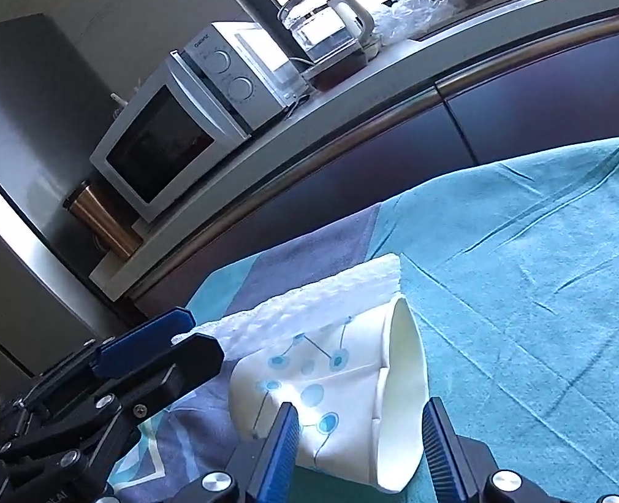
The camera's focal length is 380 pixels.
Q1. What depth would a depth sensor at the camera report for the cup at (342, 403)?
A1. 129 mm from the camera.

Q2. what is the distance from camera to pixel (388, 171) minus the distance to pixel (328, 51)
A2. About -306 mm.

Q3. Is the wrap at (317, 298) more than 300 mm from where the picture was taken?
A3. no

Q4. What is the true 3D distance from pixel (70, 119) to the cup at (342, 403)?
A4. ~1131 mm

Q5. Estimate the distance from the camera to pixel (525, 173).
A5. Its depth is about 213 mm.

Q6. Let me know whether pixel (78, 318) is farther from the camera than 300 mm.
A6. yes

